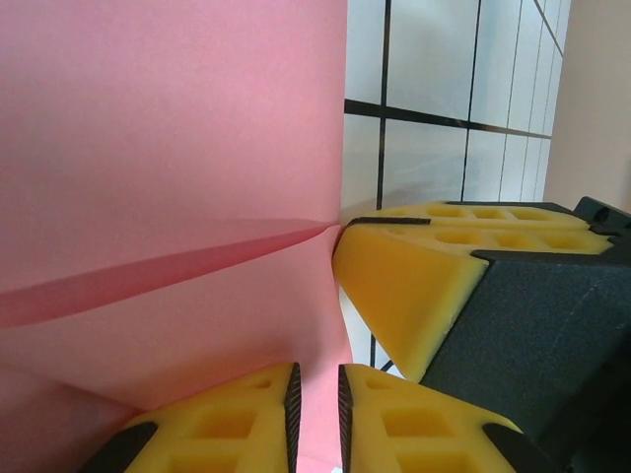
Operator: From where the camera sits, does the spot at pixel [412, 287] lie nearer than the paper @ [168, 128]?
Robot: nope
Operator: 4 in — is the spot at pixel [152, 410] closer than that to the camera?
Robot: yep
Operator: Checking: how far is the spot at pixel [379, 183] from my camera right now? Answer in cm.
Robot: Its depth is about 13.3 cm.
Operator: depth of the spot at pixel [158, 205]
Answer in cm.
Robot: Its depth is about 6.6 cm.
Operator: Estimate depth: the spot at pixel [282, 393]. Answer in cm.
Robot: Somewhere near 7.5 cm.
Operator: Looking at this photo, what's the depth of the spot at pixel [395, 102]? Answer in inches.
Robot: Somewhere near 5.3 in.
